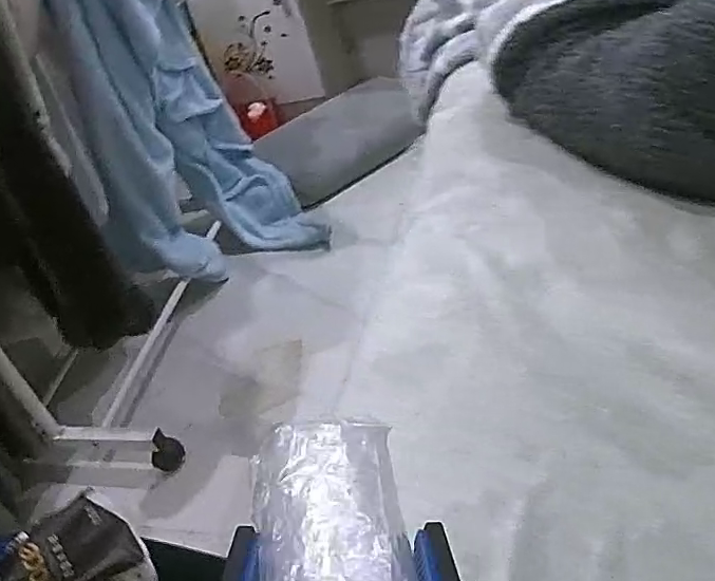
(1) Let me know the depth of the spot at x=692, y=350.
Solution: 268 mm
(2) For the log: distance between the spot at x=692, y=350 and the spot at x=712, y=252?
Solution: 81 mm
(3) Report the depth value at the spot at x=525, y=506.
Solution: 229 mm
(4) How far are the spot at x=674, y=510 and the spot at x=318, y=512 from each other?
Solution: 162 mm
